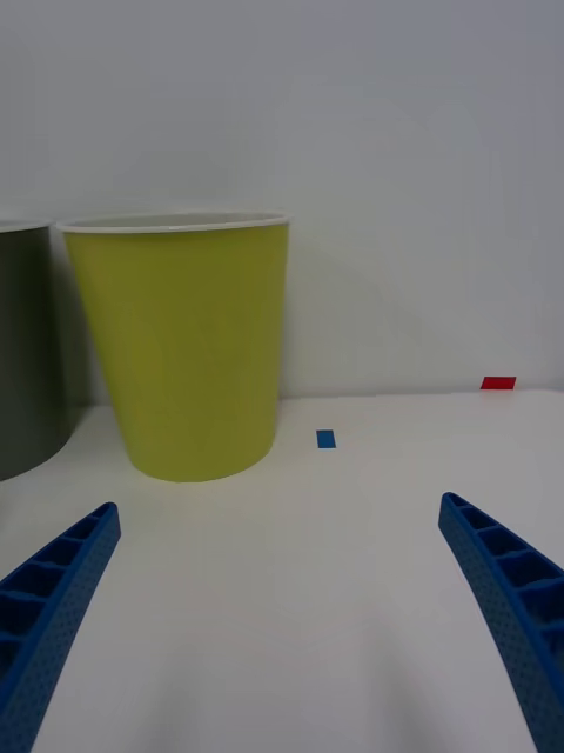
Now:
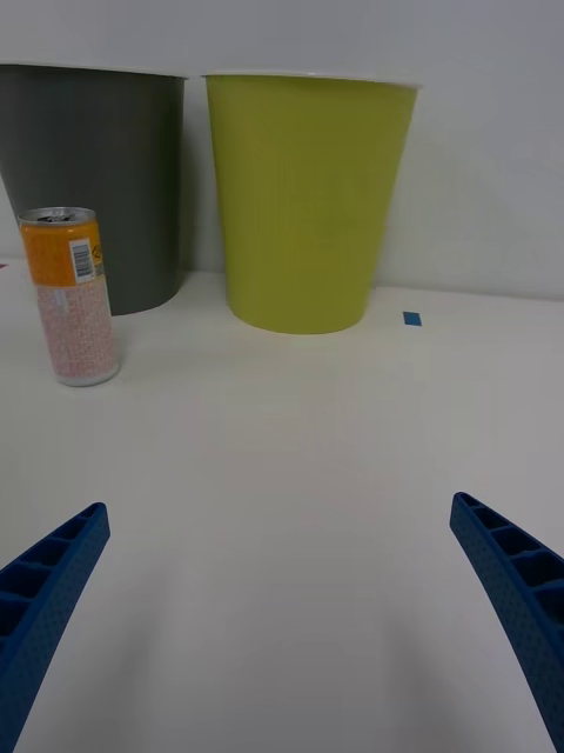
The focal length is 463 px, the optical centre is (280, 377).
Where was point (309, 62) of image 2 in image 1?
[184, 192]
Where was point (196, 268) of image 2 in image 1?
[92, 402]
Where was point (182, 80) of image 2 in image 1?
[43, 228]
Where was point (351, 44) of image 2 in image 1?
[224, 172]
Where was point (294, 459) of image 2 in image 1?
[182, 689]
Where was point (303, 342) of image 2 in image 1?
[206, 492]
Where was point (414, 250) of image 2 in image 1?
[322, 358]
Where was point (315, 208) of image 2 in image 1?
[194, 355]
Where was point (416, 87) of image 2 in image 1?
[285, 221]
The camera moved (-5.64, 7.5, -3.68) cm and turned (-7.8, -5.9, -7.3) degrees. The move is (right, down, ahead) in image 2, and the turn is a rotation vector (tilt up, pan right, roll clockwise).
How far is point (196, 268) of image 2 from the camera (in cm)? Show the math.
Match in image 1: (92, 402)
Lens distortion: small
With the camera's turn undone = (92, 402) rotated by (7.8, 5.9, 7.3) degrees = (147, 319)
Parallax in y = 319 - 268 = 51 px
Pixels from centre = 319 - 377 = -58 px
Depth = (focal length · move down - pixels from centre · move ahead) / parallax = (463 · 7.5 - (-58) · (-3.68)) / 51 = (3472.5 - 213.44) / 51 = 3259.06 / 51 = 63.9 cm
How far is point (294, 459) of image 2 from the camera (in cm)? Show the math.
Match in image 1: (182, 689)
Lens distortion: small
With the camera's turn undone = (182, 689) rotated by (7.8, 5.9, 7.3) degrees = (205, 590)
Parallax in y = 590 - 459 = 131 px
Pixels from centre = 590 - 377 = 213 px
Depth = (focal length · move down - pixels from centre · move ahead) / parallax = (463 · 7.5 - 213 · (-3.68)) / 131 = (3472.5 - (-783.84)) / 131 = 4256.34 / 131 = 32.5 cm
